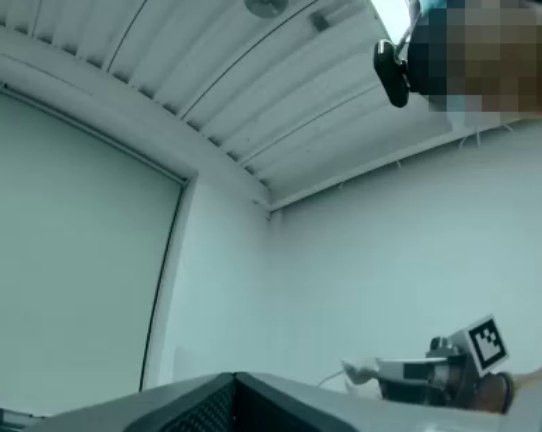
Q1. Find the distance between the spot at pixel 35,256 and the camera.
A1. 0.72 meters

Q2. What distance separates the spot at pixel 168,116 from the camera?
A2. 1.60 meters

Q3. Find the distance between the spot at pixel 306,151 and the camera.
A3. 1.99 meters

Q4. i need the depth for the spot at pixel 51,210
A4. 0.88 meters

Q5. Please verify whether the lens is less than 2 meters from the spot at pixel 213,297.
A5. Yes

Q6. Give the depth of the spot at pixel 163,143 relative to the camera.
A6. 1.52 meters

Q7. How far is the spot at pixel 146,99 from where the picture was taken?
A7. 1.46 meters

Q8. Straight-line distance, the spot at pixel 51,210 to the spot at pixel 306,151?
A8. 2.04 meters

